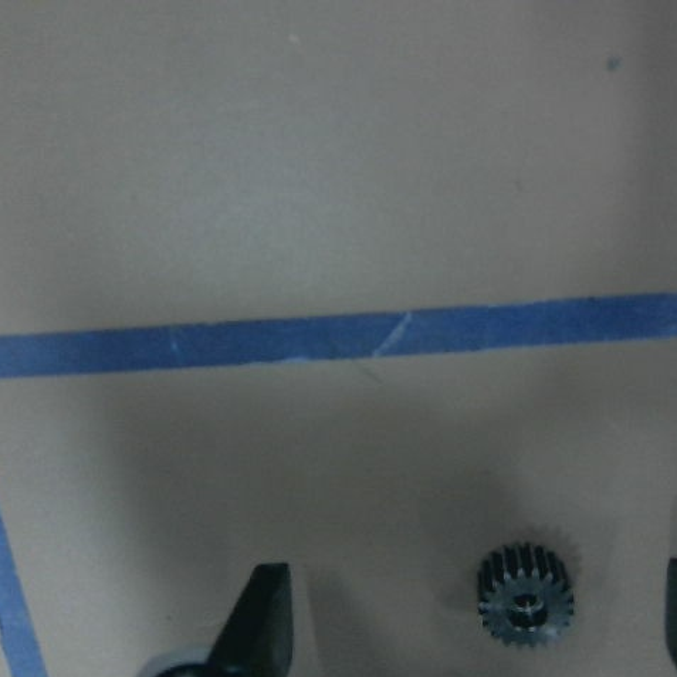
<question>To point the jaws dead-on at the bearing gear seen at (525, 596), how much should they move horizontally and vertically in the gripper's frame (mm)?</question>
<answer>Right by 11 millimeters and down by 1 millimeter.</answer>
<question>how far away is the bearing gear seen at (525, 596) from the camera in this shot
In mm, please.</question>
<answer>153 millimeters.</answer>
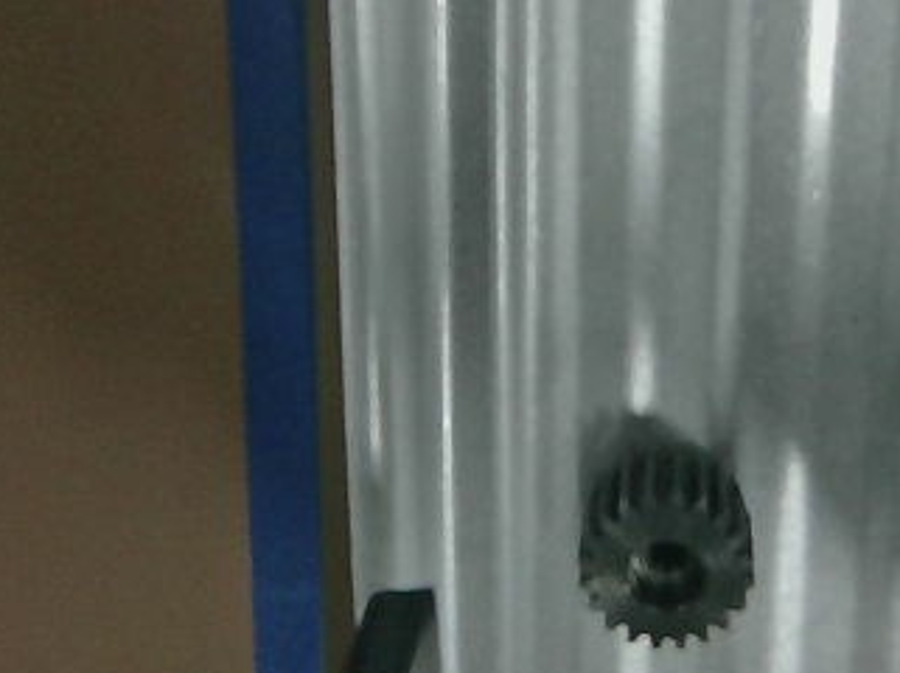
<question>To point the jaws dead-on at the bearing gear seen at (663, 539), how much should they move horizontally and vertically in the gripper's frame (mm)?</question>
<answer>Left by 6 millimeters and up by 12 millimeters.</answer>
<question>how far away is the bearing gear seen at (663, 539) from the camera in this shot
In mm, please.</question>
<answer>162 millimeters.</answer>
